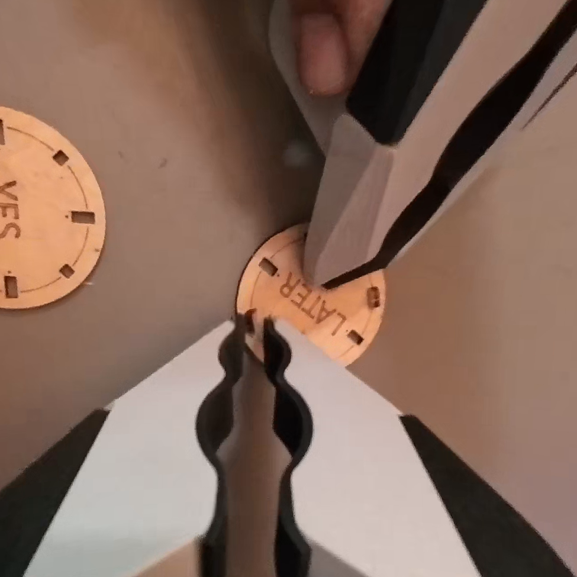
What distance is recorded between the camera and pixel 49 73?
13.3 centimetres

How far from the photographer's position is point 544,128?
0.183 m

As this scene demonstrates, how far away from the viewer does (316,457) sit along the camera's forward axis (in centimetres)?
8.1

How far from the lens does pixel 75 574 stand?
5.7 centimetres

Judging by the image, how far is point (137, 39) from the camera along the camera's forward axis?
5.48 inches

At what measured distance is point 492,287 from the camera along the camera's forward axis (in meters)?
0.187

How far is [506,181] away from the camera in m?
0.182
